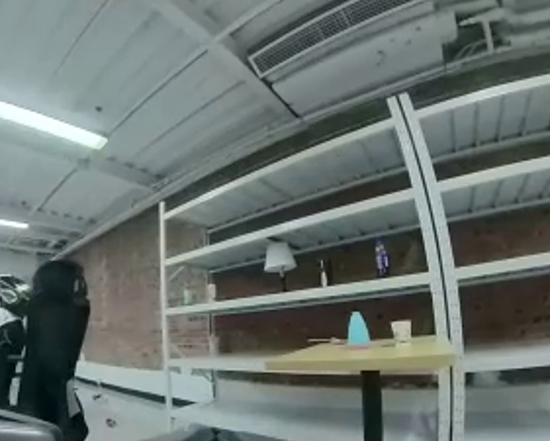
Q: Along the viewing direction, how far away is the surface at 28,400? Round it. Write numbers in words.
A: seventy-six centimetres
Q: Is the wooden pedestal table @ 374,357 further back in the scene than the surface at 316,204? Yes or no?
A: no
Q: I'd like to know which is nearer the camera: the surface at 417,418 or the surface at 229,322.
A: the surface at 417,418
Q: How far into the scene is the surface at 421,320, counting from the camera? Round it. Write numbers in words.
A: one hundred eighty-five centimetres
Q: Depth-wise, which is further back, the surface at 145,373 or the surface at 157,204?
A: the surface at 157,204
